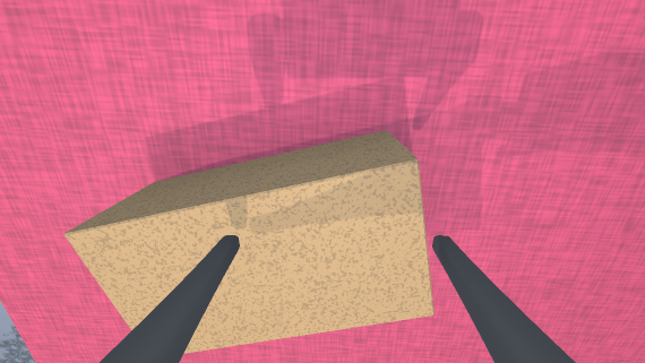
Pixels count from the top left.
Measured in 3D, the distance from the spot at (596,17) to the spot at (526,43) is 3.6 cm.
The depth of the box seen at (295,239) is 11.8 cm.
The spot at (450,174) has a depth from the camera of 17.5 cm.
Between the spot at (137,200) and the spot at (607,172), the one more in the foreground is the spot at (137,200).
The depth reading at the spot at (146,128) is 17.2 cm.
